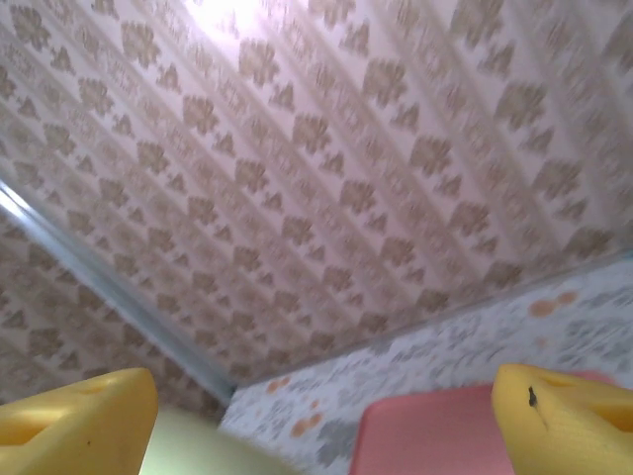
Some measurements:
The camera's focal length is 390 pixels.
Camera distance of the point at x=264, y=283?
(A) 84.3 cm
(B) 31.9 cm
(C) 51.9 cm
A
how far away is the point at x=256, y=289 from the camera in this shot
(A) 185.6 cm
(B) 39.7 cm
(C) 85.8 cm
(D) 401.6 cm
C
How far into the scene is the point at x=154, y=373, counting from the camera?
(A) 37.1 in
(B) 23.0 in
A
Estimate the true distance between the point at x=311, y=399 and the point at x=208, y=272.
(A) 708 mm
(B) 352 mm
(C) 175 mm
B
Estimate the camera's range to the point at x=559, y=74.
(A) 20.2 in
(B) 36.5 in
A
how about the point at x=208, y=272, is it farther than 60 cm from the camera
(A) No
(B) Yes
B
